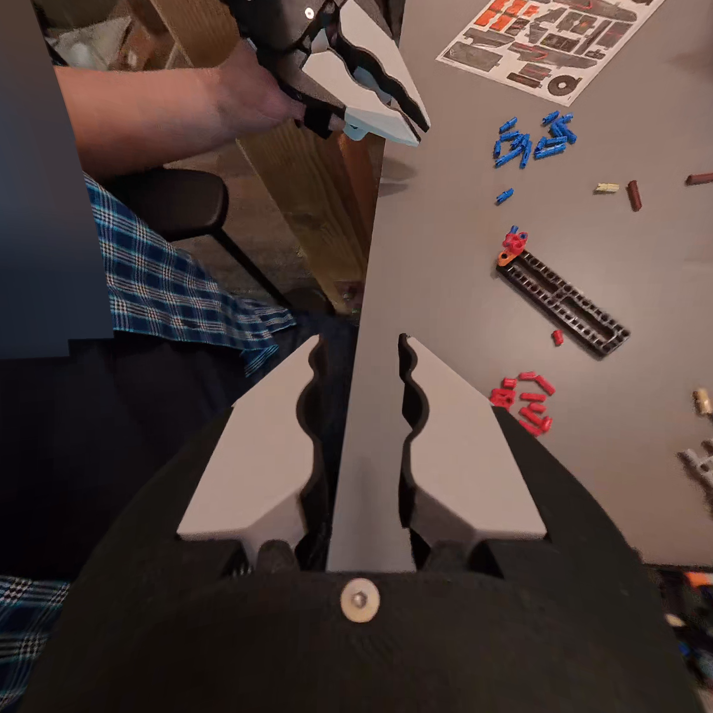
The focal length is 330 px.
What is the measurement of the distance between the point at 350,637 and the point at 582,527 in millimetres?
48

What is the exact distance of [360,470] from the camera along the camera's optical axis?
24.3cm

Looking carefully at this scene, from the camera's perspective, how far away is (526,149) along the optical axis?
0.293 m

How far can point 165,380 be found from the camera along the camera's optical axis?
257 millimetres

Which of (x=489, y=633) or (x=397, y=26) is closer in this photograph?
(x=489, y=633)

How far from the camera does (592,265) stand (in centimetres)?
25.1

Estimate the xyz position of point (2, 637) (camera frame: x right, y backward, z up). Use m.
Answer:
(-0.164, -0.152, -0.131)

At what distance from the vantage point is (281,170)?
62.9 centimetres

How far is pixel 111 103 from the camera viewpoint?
0.321 metres

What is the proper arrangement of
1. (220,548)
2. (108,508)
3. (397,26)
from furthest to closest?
1. (397,26)
2. (108,508)
3. (220,548)

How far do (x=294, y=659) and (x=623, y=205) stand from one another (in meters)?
0.347

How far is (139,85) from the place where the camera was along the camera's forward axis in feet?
1.060

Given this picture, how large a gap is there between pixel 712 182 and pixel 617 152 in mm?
70

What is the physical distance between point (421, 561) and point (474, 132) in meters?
0.366

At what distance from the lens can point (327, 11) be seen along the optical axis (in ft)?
0.852

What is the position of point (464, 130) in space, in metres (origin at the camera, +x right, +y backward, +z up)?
(0.103, -0.322, 0.212)

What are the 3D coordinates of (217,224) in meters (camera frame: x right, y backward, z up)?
(-0.146, -0.361, 0.137)

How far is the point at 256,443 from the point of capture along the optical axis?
0.080 metres

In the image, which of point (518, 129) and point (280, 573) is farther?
point (518, 129)

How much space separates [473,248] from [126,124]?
1.125ft

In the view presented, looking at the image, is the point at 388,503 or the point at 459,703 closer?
the point at 459,703

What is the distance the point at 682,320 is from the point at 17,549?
1.368ft

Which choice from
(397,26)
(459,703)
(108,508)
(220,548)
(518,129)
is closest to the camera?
(459,703)
